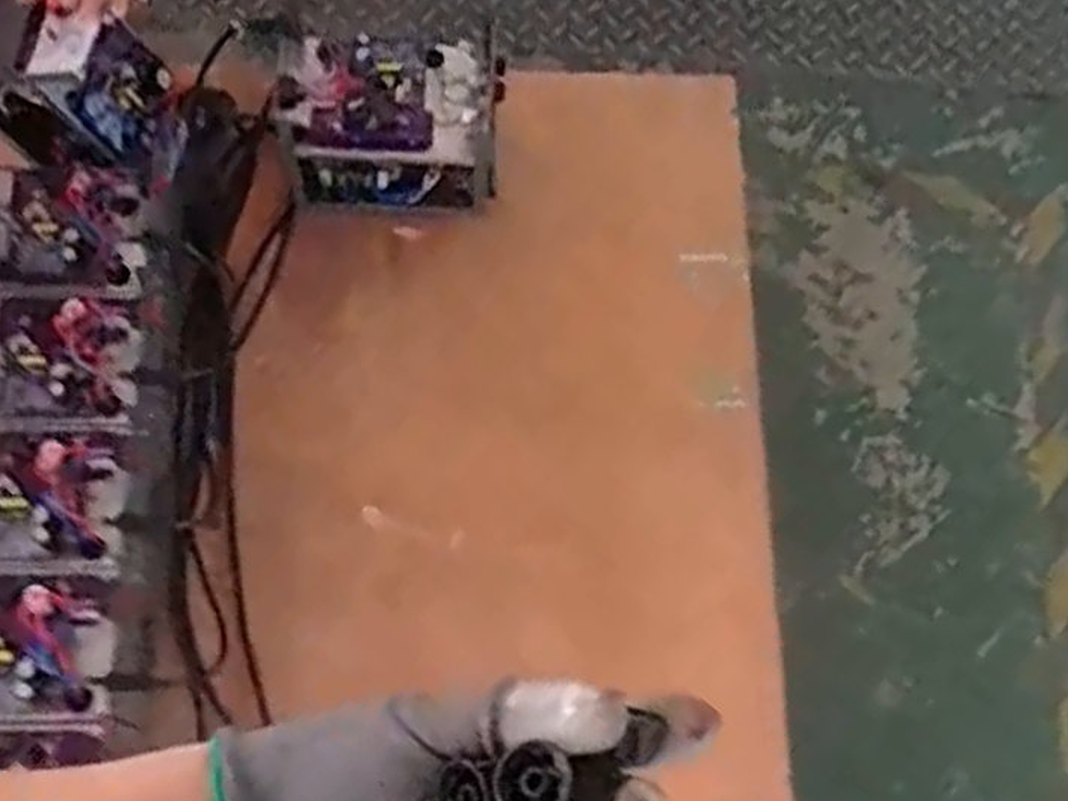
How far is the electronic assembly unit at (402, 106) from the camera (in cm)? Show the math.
Endpoints: (273, 98), (503, 98)
Real size ≈ 26.0 cm
Apparent size = 503 - 273 = 230 px
Focal length ≈ 1110 px
Depth = focal length × real size / apparent size = 1110 × 26.0 / 230 = 125.5 cm
